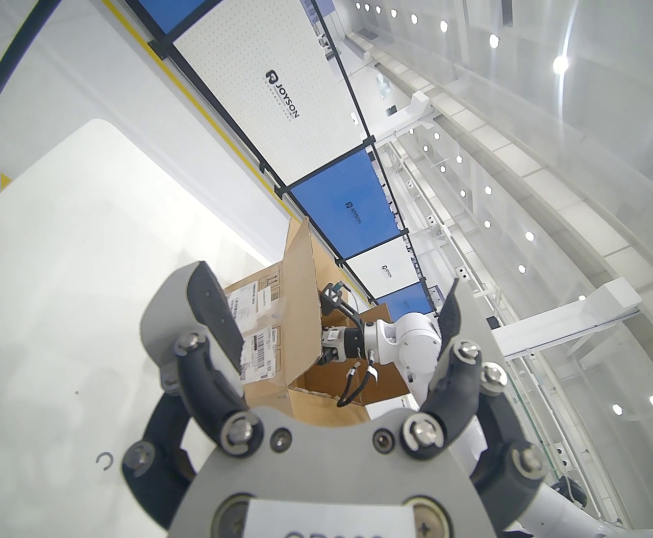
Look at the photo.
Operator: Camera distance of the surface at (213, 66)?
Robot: The surface at (213, 66) is at a depth of 1.84 m.
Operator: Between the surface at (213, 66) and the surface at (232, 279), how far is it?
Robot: A string stretched from the surface at (232, 279) to the surface at (213, 66) would measure 2.20 m.
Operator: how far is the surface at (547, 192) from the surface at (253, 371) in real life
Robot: From the surface at (253, 371) to the surface at (547, 192) it is 6.00 m.
